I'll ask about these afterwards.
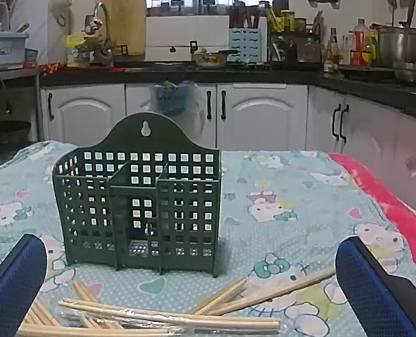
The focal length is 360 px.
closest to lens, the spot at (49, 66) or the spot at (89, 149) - the spot at (89, 149)
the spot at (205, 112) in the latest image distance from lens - 5.2 ft
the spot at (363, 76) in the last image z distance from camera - 3.5 ft
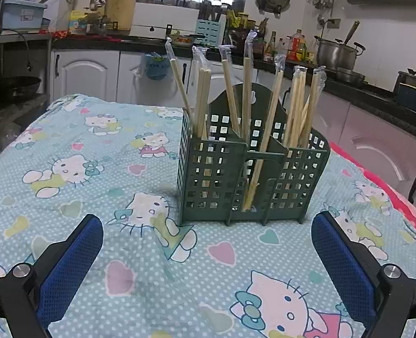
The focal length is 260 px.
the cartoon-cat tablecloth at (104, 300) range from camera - 0.6 ft
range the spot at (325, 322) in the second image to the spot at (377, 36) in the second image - 5.1 ft
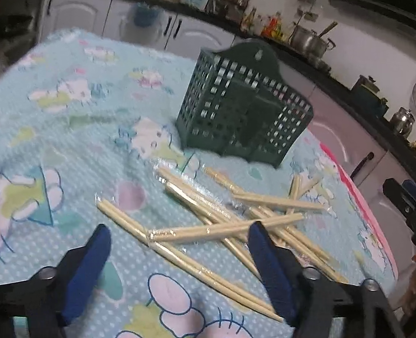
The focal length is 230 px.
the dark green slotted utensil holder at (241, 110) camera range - 0.9 ft
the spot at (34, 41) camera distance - 3.1 ft
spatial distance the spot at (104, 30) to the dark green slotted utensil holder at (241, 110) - 4.2 ft
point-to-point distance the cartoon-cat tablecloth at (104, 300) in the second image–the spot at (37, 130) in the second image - 1.4 ft
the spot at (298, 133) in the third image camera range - 1.1 ft
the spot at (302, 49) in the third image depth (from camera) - 3.7 ft
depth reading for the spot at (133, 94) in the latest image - 1.2 ft
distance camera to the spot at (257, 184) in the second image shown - 1.0 ft
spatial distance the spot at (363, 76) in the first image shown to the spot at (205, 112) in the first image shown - 2.4 ft
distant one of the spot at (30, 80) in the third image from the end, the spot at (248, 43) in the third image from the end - the spot at (248, 43) in the third image from the end
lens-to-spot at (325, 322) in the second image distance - 0.6 ft
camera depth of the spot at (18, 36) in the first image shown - 4.4 ft
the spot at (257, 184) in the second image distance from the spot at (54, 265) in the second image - 0.9 ft
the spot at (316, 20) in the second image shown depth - 5.4 ft
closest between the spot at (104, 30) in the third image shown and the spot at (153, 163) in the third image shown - the spot at (153, 163) in the third image shown
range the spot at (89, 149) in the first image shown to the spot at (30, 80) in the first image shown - 4.4 ft
